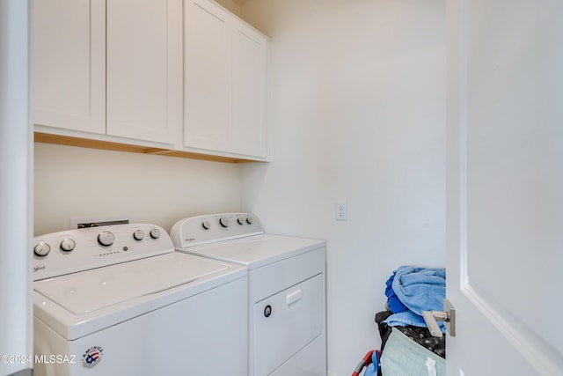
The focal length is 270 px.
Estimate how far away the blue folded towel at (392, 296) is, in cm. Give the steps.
Endpoints: (392, 273), (405, 311)
Actual size ≈ 19.6 cm
Apparent size = √((405 − 392)² + (311 − 273)²) = 40 px
Distance from the camera = focal length × actual size ÷ apparent size = 270 × 19.6 ÷ 40 = 132.3 cm
